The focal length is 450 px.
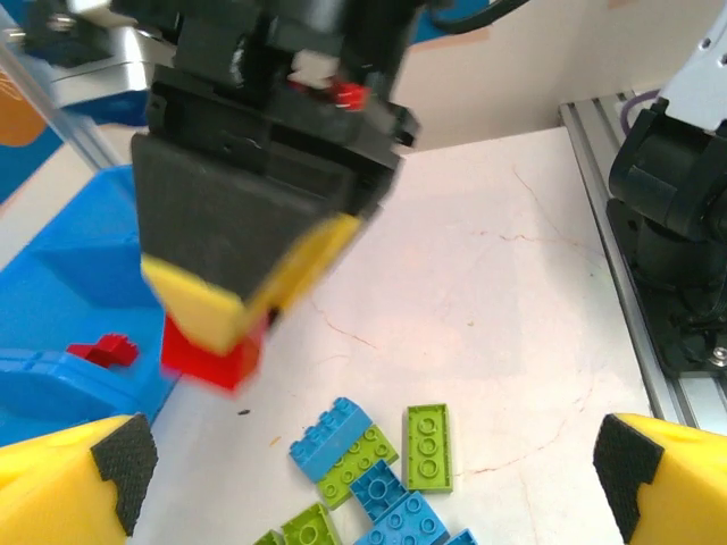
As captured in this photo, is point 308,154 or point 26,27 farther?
point 26,27

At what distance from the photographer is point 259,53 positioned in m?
0.10

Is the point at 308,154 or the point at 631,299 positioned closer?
the point at 308,154

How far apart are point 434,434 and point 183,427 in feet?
0.79

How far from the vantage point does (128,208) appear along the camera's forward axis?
2.123 ft

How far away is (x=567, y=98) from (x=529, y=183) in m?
0.17

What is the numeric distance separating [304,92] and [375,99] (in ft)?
0.07

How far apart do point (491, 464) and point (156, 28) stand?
12.77 inches

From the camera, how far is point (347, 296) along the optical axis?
1.564ft

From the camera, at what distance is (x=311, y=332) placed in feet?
1.50

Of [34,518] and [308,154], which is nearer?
[34,518]

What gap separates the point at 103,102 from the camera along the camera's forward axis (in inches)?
6.22

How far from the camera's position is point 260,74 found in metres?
0.11

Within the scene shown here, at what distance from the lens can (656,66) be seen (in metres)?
0.56

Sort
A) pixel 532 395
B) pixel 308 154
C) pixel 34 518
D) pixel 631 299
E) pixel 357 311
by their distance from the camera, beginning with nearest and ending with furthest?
pixel 34 518
pixel 308 154
pixel 532 395
pixel 631 299
pixel 357 311

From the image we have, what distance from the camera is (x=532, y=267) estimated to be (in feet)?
1.42

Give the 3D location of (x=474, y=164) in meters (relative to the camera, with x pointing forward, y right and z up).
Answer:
(0.572, 0.141, 0.138)

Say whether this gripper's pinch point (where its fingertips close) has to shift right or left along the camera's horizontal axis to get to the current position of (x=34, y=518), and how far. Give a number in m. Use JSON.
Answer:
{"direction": "left", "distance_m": 0.049}

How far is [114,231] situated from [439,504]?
0.56 meters

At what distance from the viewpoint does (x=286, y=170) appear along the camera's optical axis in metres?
0.12

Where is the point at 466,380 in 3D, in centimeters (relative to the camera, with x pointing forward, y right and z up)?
(37.1, 8.5, -9.1)

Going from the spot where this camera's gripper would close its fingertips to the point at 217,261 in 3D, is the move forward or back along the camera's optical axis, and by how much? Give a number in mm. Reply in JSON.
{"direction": "forward", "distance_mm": 31}

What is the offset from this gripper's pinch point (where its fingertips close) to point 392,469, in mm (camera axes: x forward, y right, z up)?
(224, 19, -106)

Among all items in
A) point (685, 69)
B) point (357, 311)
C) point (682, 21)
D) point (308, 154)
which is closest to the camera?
point (308, 154)

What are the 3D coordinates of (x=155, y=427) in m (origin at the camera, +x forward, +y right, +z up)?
(0.432, -0.204, -0.152)

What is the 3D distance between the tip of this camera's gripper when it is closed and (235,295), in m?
0.06
